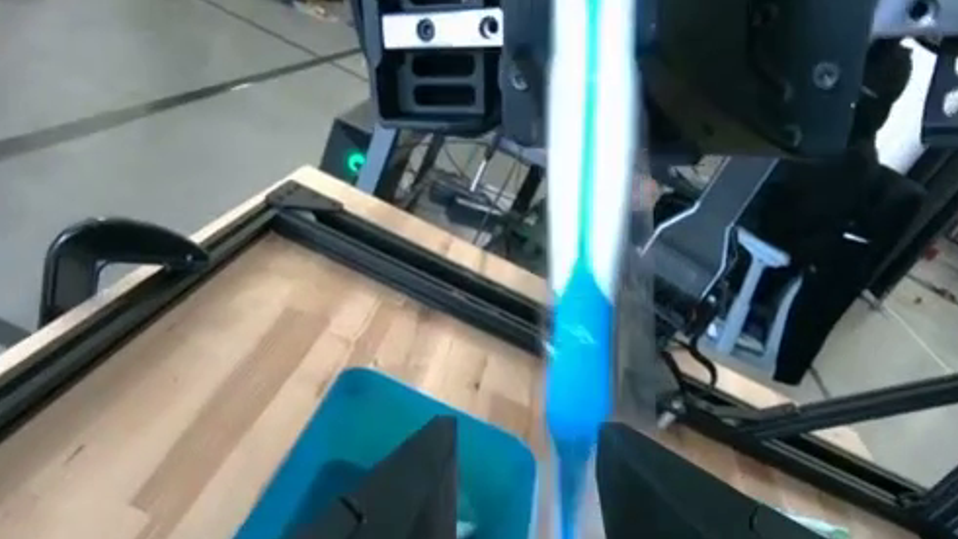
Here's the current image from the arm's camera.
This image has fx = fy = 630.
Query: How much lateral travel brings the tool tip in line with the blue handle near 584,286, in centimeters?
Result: right 0.9
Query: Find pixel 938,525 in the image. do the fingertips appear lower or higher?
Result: higher
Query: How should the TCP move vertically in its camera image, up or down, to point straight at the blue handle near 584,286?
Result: up
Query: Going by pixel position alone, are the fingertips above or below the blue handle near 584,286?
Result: below
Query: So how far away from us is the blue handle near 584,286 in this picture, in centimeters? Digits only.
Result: 10.8
